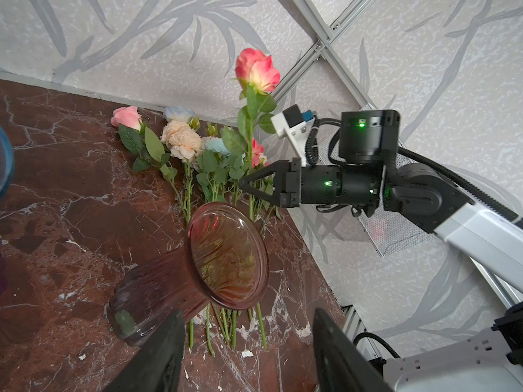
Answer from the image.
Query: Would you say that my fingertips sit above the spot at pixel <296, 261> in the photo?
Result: no
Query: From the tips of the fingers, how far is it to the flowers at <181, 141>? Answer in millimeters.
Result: 436 millimeters
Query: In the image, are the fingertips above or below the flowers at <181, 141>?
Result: below
